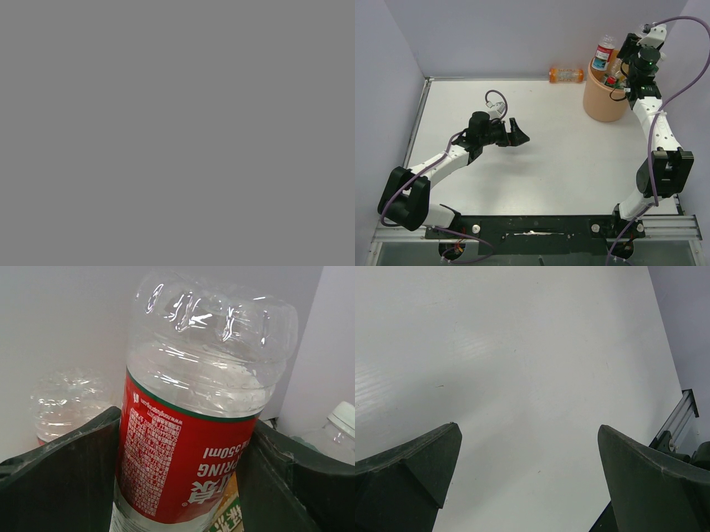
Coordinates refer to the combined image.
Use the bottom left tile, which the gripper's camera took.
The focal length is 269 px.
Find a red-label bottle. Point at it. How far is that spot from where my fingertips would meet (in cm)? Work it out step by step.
Where the fingertips would meet: pixel (177, 414), depth ~ 14.9 cm
Red-label bottle: pixel (193, 420), depth ~ 8.2 cm
Forward = object depth - fingertip depth = 8.2 - 14.9 = -6.7 cm
Right of the fingertips ~ 0.6 cm
Down from the fingertips ~ -0.6 cm
Distance = sqrt(forward**2 + right**2 + down**2) = sqrt((-6.7)**2 + 0.6**2 + (-0.6)**2) = 6.8 cm
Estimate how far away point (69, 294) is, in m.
0.33
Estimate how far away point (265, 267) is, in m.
0.38
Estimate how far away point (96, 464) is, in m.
0.10
